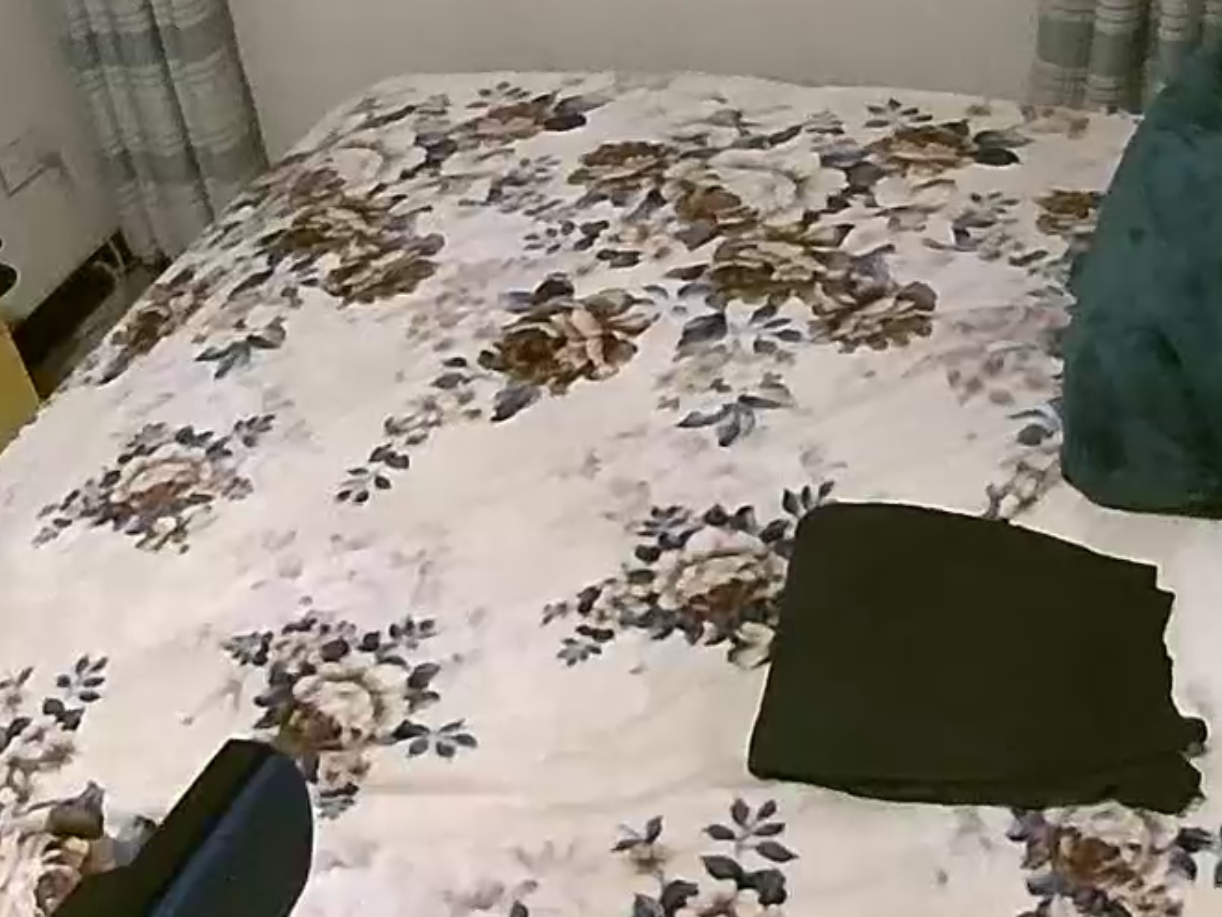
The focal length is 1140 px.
Using clock directions with 12 straight ahead, is the folded flat black garment at column 974, row 686 nearer 9 o'clock or 3 o'clock for someone behind the camera facing the same way? Answer in JSON.
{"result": "3 o'clock"}
A puck slides from the folded flat black garment at column 974, row 686 horizontally toward the right border of the image. Will it go over the image's central vertical line? Answer in JSON.
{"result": "no"}
